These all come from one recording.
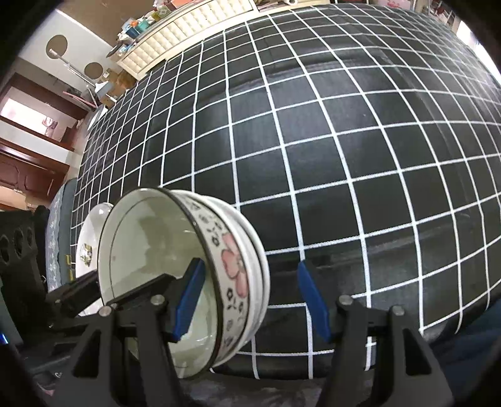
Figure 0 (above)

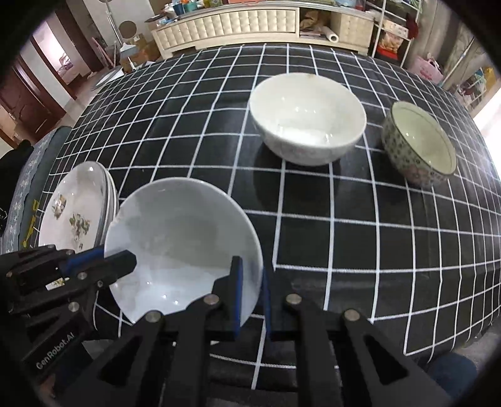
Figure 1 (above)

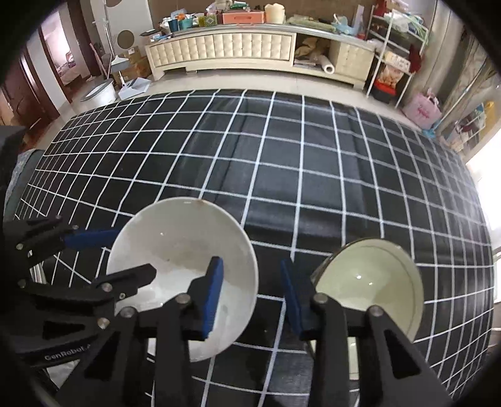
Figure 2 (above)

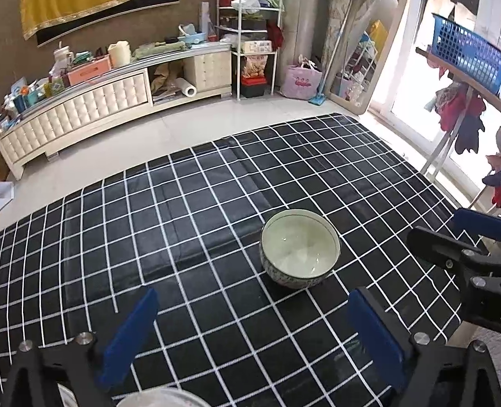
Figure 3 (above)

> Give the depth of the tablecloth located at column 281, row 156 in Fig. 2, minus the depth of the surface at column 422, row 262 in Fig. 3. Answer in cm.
-10.1 cm
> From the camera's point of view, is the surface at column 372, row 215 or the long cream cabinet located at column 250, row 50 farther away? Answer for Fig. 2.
the long cream cabinet located at column 250, row 50
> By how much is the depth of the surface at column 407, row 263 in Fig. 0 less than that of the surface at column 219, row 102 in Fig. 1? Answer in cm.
11.9 cm
